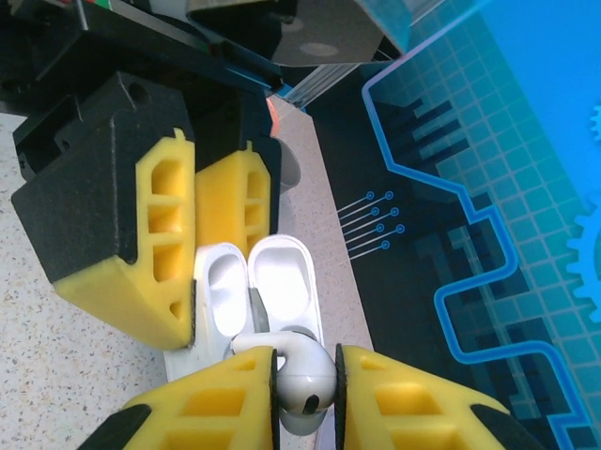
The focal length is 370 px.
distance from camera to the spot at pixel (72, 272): 3.9 in.
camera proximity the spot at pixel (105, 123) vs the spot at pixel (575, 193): The spot at pixel (105, 123).
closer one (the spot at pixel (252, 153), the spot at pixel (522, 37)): The spot at pixel (252, 153).
